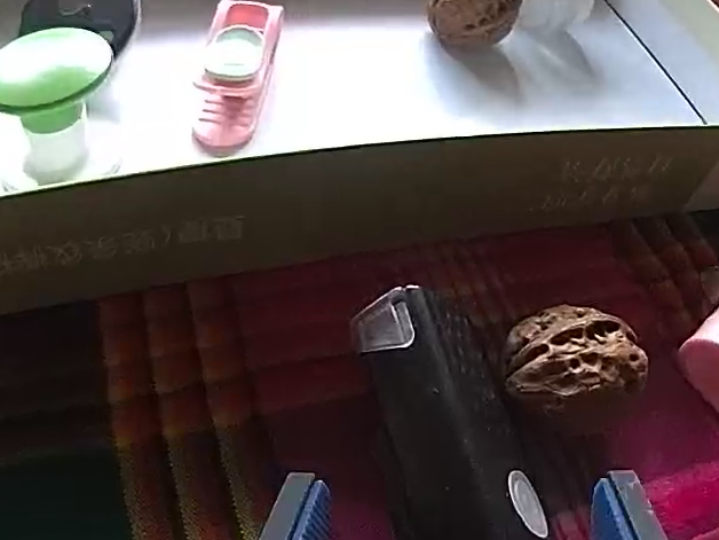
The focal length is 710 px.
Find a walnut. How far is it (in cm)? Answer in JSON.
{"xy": [575, 360], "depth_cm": 13.2}
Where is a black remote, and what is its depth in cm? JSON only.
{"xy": [460, 461], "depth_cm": 11.2}
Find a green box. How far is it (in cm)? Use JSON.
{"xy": [346, 220], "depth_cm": 14.9}
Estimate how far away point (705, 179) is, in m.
0.184
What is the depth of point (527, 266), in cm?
17.3
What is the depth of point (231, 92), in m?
0.155
